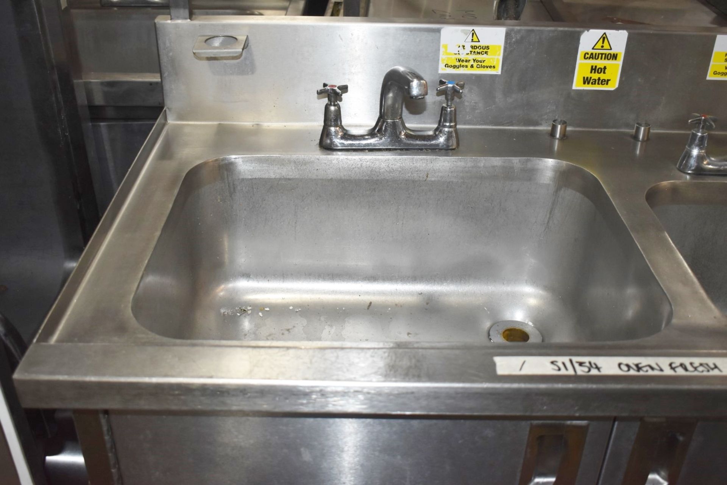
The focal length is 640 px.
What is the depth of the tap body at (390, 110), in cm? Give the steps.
Endpoints: (316, 91), (462, 91)
Real span ≈ 25.7 cm
Apparent span = 462 - 316 = 146 px
Distance from the camera = focal length * real span / apparent span = 640 * 25.7 / 146 = 112.7 cm
